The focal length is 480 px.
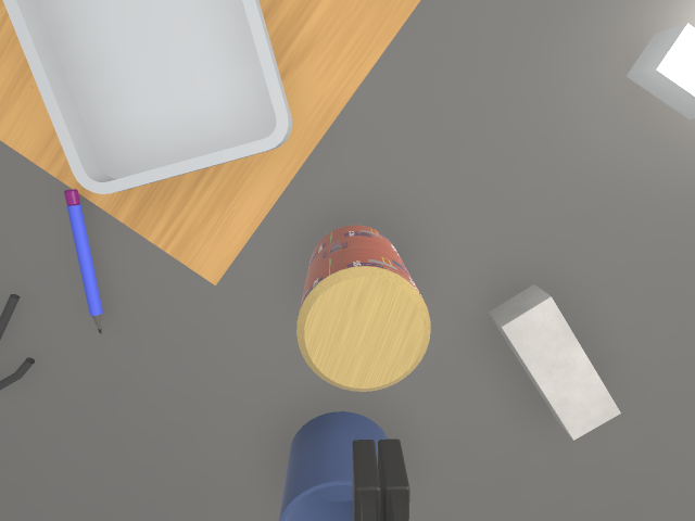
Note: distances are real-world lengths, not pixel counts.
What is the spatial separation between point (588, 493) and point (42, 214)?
0.48m

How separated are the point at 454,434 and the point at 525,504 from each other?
93 mm

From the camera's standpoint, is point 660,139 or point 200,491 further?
point 200,491

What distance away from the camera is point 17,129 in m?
0.32

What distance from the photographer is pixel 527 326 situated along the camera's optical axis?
0.33m

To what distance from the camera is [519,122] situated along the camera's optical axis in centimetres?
32.6

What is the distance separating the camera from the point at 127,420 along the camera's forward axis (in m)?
0.37

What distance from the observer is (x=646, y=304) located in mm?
360

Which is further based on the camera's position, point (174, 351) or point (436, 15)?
point (174, 351)

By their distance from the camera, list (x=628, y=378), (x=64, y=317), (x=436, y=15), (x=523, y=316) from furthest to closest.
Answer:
1. (x=628, y=378)
2. (x=64, y=317)
3. (x=523, y=316)
4. (x=436, y=15)

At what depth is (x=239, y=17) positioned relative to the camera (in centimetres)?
30.2

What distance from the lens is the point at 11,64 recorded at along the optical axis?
30.9 cm

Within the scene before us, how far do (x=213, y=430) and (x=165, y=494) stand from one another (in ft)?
0.24

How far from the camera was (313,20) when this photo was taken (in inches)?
12.07

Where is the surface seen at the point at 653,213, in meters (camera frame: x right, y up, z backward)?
(0.221, 0.034, -0.343)

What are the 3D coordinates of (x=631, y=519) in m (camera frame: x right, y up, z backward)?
(0.244, -0.222, -0.408)

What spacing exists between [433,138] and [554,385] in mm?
196

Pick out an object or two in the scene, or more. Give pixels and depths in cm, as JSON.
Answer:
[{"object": "tray", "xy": [153, 85], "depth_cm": 31.1}, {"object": "block", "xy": [555, 360], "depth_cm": 33.7}, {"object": "can", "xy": [361, 313], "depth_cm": 22.7}, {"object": "mug", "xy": [325, 467], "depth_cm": 31.4}, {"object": "pen", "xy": [84, 255], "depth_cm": 33.2}]
